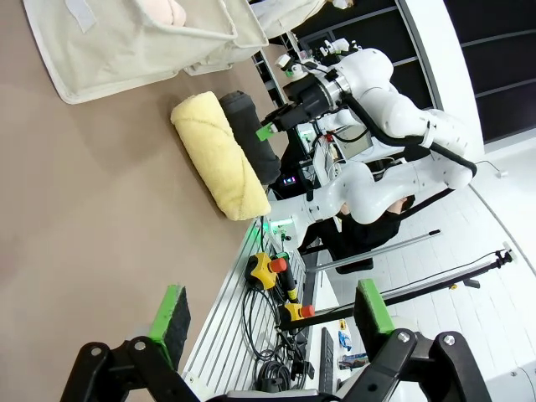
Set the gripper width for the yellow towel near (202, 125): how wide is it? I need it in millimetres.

77 mm

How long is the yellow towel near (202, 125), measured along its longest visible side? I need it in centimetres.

21.0 cm

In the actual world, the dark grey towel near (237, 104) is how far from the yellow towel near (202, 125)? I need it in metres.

0.172 m

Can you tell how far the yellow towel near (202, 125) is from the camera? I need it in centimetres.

43.2 cm

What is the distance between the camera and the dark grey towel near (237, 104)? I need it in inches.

22.8 in

